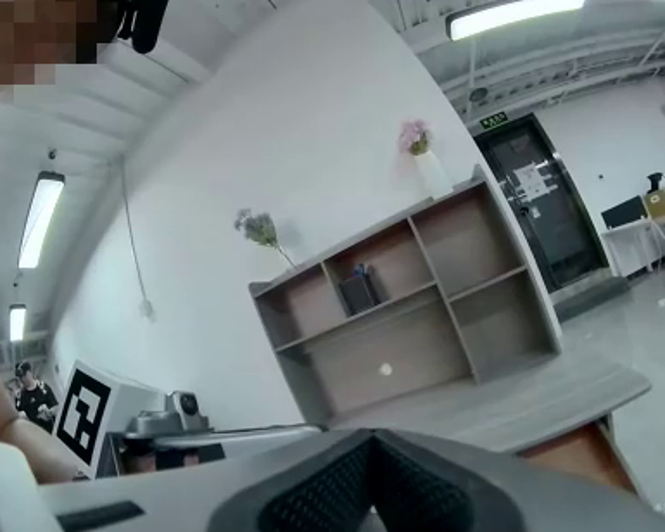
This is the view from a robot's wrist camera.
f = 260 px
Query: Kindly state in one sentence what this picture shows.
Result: The picture shows a tilted view from a gripper of an indoor room containing a desk with a grey shelving unit, flowers, and a dark door in the background.
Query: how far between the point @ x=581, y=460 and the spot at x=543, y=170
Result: 370.8 centimeters
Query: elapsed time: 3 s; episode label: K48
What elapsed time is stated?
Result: The stated elapsed time is 3 s.
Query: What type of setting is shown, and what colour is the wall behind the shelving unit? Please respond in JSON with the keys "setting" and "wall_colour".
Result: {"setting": "indoor room", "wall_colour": "white"}
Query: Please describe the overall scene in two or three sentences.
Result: A tilted, wide-angle view shows a desk with a grey shelving unit standing against a white wall, with flowers on top of the unit. A dark door with a green sign above it is visible on the right, and long ceiling lights illuminate the room. The dark jaws of a gripper appear at the bottom, and part of a person is visible at the left edge.
